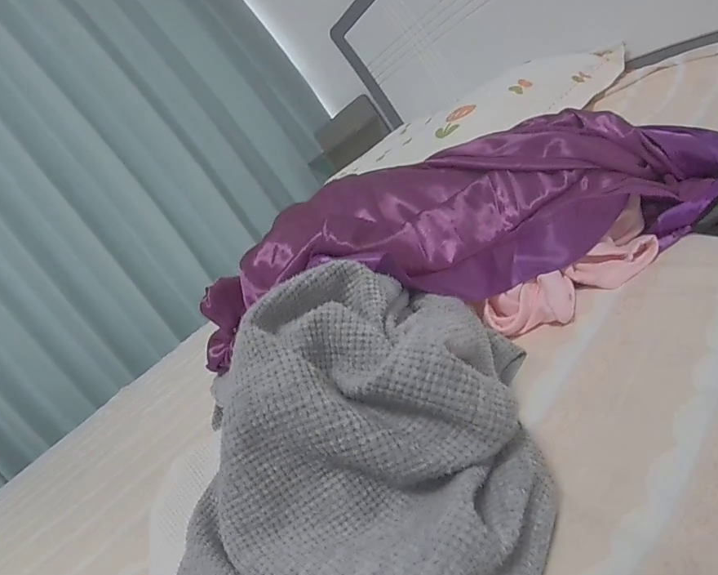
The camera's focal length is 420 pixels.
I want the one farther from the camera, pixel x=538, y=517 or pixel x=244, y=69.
pixel x=244, y=69
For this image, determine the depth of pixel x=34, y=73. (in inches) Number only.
41.2
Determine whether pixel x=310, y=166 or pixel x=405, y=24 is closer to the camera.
pixel x=405, y=24
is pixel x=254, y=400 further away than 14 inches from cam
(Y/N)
N
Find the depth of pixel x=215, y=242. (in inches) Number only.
52.4
